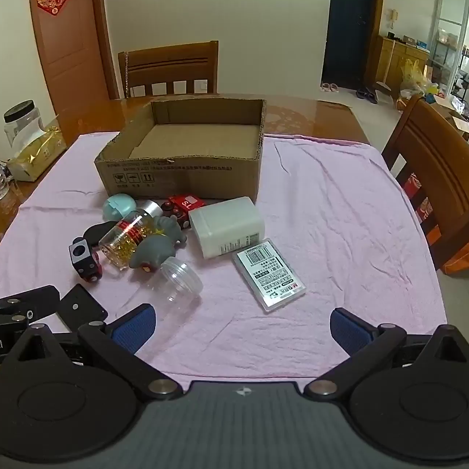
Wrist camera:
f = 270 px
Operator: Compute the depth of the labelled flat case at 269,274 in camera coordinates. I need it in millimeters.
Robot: ~316 millimeters
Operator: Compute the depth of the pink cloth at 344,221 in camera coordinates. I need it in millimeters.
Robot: ~381 millimeters
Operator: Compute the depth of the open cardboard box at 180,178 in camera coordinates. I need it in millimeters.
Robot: ~375 millimeters
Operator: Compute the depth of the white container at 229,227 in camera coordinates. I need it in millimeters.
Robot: ~323 millimeters
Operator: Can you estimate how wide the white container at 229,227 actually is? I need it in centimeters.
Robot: ~8.3 centimeters
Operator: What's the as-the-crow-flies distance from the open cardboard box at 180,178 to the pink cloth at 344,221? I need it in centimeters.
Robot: ~24.8 centimeters
